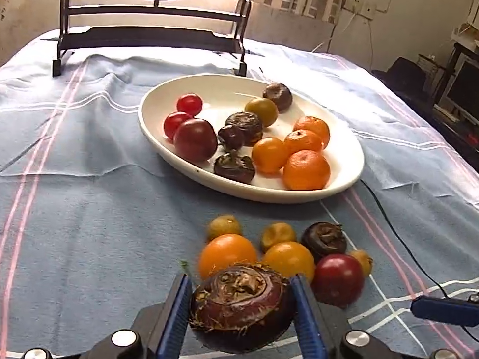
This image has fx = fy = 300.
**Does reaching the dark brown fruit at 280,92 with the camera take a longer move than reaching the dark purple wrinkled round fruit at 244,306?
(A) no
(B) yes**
(B) yes

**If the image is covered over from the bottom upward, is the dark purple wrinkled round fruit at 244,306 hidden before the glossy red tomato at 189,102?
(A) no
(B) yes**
(B) yes

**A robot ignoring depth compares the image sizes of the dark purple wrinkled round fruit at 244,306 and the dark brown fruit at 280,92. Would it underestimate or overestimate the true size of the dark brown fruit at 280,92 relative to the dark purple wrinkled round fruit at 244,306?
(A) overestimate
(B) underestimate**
(B) underestimate

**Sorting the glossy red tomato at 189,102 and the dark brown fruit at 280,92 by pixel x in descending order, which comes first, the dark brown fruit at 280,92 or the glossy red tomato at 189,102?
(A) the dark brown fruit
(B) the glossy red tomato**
(A) the dark brown fruit

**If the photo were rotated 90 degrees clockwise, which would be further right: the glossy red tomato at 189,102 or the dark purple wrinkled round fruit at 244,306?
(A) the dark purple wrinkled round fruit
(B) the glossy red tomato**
(B) the glossy red tomato

